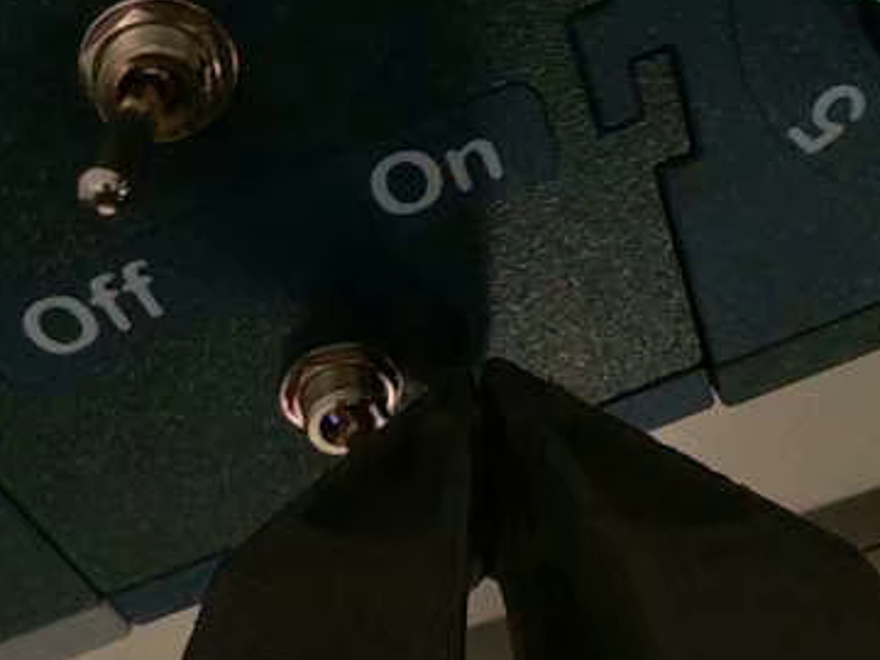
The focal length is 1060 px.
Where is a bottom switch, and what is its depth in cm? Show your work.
Position in the image: (343, 399)
Endpoints: (304, 432), (382, 354)
Apparent size = sqrt((382 - 304)**2 + (432 - 354)**2) = 110 px
Actual size ~ 1.5 cm
Distance = focal length * actual size / apparent size = 1060 * 1.5 / 110 = 14.5 cm
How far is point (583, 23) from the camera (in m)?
0.123
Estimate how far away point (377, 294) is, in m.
0.139
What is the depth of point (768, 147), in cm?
13.6
